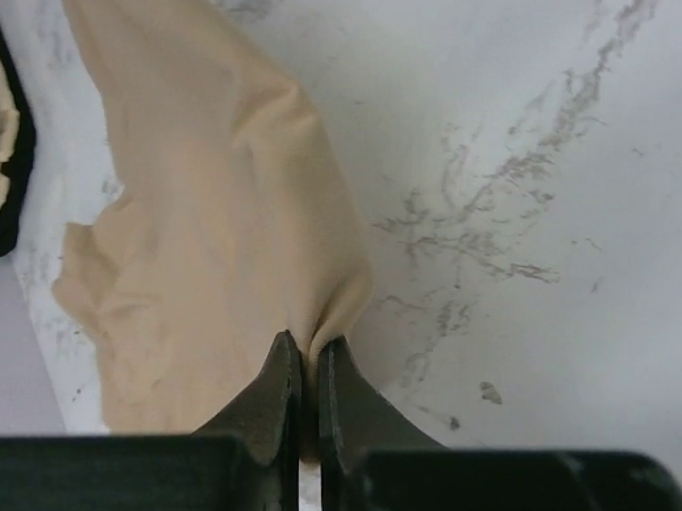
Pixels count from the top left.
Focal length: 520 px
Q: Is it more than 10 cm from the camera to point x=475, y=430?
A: Yes.
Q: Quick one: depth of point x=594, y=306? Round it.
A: 18 cm.
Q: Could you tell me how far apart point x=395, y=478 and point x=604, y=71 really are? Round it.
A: 18 cm.
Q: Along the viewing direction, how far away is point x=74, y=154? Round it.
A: 48 cm.
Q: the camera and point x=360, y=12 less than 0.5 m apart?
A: Yes.
